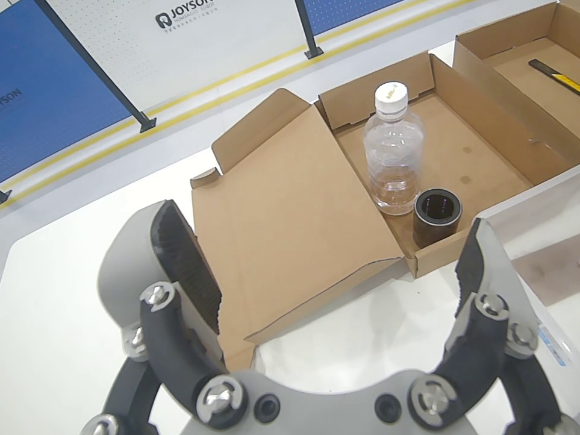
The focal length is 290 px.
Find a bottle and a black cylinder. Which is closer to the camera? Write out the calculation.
Bottle: pixel (393, 133), depth: about 29.3 cm
Black cylinder: pixel (436, 208), depth: about 33.8 cm
Depths: 29.3 < 33.8
Answer: bottle
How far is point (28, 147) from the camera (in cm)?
214.0
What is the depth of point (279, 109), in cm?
47.5
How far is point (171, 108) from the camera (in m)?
2.310
